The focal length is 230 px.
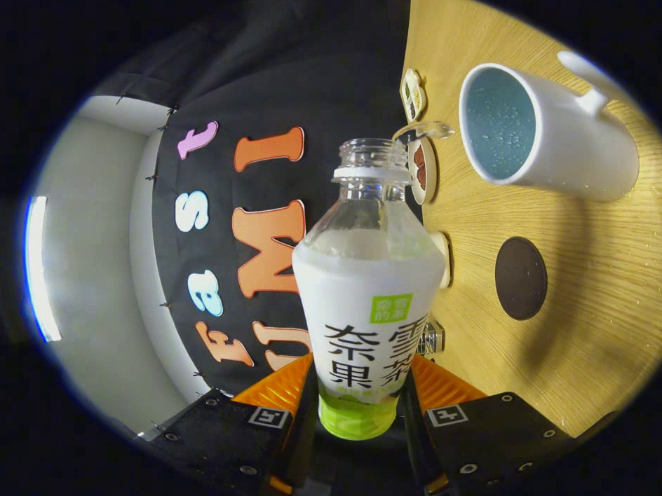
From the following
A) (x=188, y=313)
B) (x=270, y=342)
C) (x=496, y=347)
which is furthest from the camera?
(x=188, y=313)

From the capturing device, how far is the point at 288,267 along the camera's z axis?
771 millimetres

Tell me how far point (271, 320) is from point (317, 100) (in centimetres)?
99.7

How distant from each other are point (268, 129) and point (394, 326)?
0.94m

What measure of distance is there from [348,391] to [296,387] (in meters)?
0.03

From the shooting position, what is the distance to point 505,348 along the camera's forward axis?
0.615 ft

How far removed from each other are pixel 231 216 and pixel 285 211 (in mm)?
257

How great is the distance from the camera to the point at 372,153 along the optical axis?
78 millimetres

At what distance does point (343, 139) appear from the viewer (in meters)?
0.70

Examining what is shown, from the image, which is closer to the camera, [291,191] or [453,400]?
[453,400]

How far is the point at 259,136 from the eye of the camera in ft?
2.57

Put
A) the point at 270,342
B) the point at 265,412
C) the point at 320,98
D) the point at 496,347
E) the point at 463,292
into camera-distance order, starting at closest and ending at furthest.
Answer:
1. the point at 265,412
2. the point at 496,347
3. the point at 463,292
4. the point at 320,98
5. the point at 270,342

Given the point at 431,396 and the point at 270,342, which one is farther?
the point at 270,342

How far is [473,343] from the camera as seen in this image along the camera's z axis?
283 mm

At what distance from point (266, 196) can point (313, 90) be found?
54.1 cm

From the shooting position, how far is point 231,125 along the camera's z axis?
0.82 metres

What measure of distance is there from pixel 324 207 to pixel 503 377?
2.243 feet

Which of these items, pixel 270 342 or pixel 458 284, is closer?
pixel 458 284

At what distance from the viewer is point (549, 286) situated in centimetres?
12.7

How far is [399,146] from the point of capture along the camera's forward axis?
0.260 ft

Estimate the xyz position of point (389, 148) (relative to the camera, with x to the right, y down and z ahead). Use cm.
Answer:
(2.1, -4.4, 7.8)

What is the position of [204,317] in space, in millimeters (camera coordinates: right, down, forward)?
(-650, 386, 983)

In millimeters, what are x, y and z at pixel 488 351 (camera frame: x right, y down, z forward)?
(212, 163, 230)
